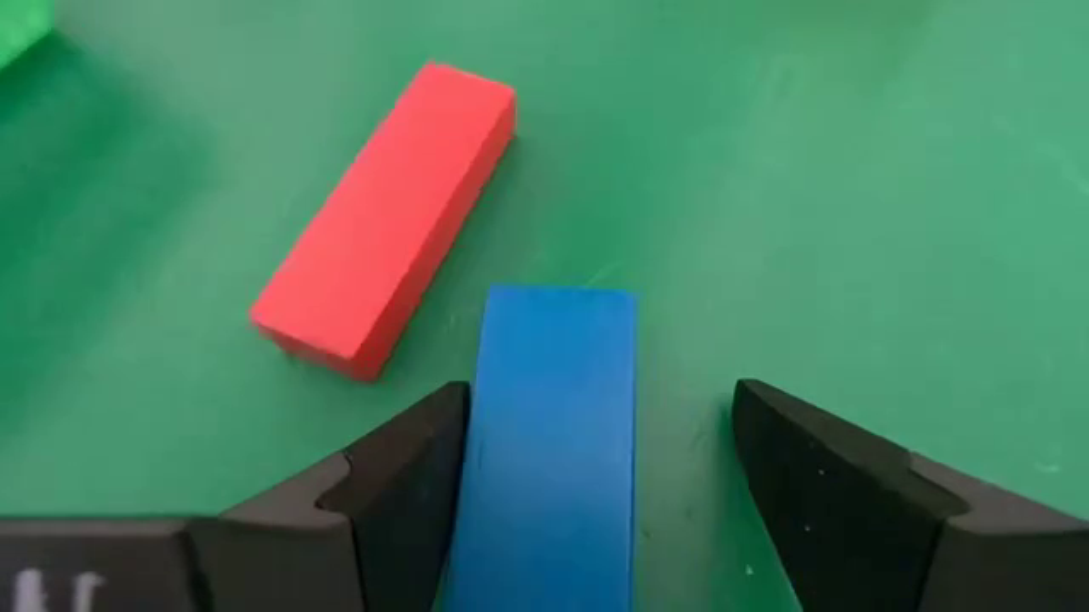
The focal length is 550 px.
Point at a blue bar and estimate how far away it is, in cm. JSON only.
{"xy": [548, 451], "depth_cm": 8.8}
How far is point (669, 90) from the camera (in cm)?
13.7
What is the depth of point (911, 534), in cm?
6.1
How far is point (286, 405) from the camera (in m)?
0.105
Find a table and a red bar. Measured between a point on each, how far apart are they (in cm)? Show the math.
Table: pixel (851, 203), depth: about 12.4 cm
Red bar: pixel (390, 216), depth: about 10.7 cm
Difference in the image plane: about 10.0 cm
Depth difference = 12.4 - 10.7 = 1.7 cm
Distance = sqrt(difference in the image plane^2 + depth difference^2) = sqrt(10.0^2 + 1.7^2) = 10.1 cm
